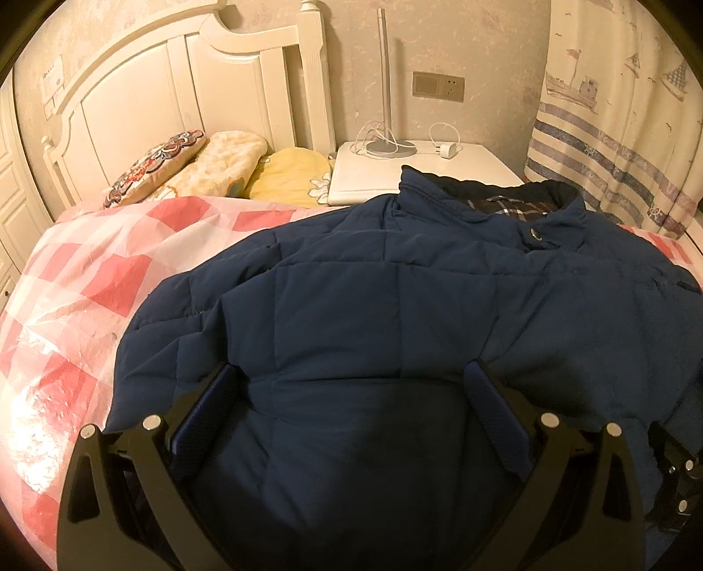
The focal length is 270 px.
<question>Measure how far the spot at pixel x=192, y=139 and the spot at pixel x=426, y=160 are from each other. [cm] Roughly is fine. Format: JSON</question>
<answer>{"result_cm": 66}</answer>
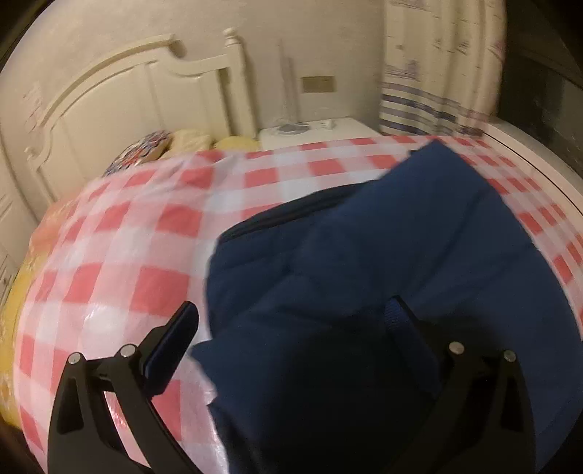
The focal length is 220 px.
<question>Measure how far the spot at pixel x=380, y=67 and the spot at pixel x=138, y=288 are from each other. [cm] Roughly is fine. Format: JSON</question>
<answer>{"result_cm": 133}</answer>
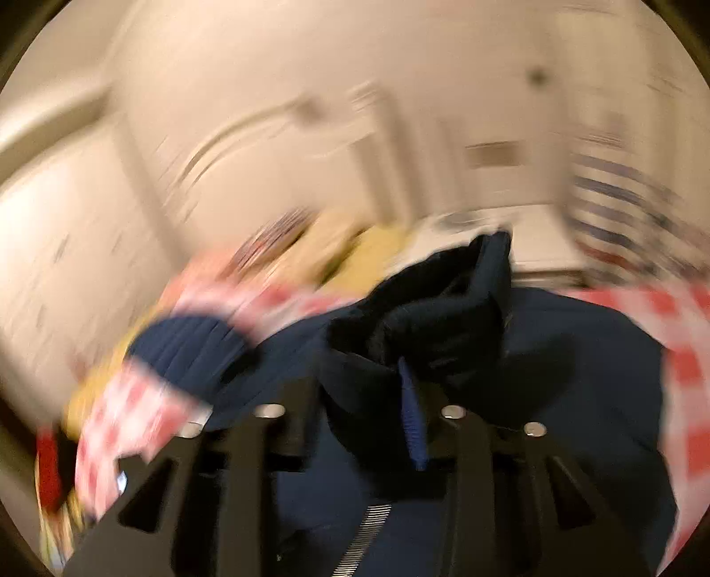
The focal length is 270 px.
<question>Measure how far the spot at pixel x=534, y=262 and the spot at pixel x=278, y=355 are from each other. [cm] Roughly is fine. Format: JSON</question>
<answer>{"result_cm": 60}</answer>
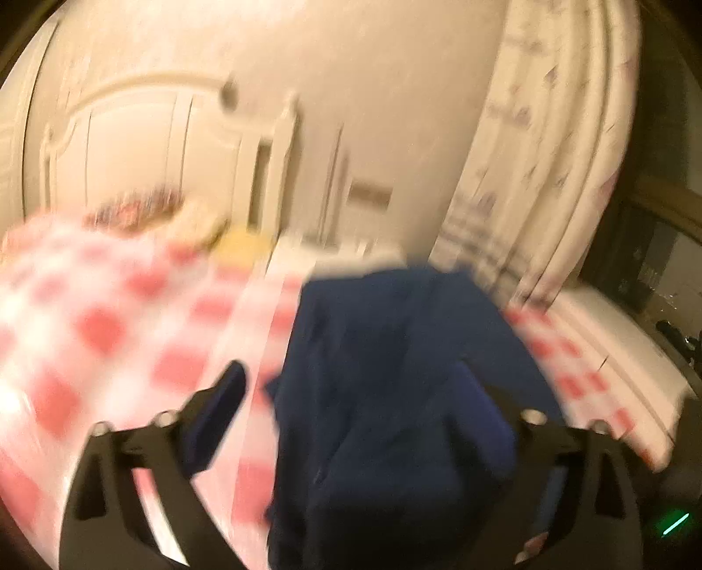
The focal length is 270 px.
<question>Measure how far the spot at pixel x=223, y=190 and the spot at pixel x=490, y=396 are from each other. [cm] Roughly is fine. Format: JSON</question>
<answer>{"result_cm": 111}</answer>
